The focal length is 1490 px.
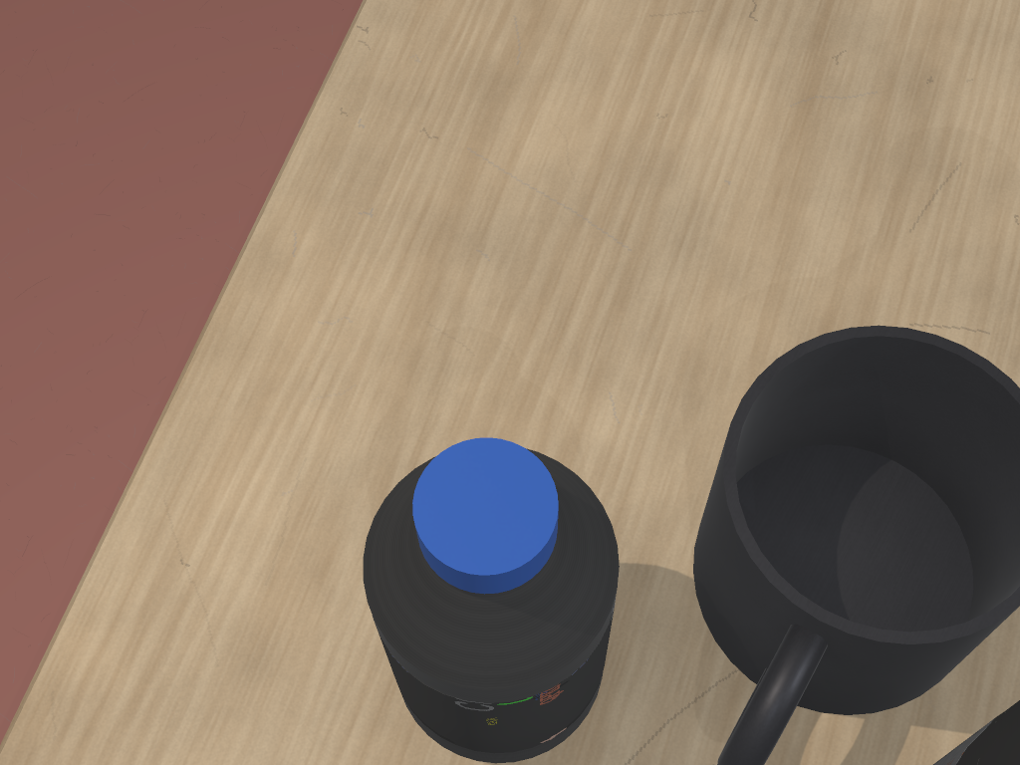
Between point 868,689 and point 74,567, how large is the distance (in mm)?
904

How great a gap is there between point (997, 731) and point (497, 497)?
0.366ft

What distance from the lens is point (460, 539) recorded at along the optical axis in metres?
0.302

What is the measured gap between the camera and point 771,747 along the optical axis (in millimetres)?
350

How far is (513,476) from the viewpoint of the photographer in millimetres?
307

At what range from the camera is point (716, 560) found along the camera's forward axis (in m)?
0.386

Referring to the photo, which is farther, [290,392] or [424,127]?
[424,127]

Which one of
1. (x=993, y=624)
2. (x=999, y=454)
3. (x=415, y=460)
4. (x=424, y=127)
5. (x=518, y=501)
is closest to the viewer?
(x=518, y=501)

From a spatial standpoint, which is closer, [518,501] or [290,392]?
[518,501]

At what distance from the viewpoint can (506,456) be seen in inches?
12.18

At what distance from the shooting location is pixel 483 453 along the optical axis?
31.0cm

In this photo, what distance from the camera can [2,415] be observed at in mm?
1228

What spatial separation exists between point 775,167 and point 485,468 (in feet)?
0.718

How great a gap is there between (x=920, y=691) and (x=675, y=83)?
216mm

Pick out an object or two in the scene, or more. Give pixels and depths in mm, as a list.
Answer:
- bottle (493, 598): 314 mm

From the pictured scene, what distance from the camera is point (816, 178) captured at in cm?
48.4

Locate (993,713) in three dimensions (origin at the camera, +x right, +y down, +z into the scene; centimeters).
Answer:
(13.4, 9.2, 41.1)

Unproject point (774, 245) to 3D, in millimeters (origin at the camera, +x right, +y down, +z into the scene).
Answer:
(84, -44, 474)
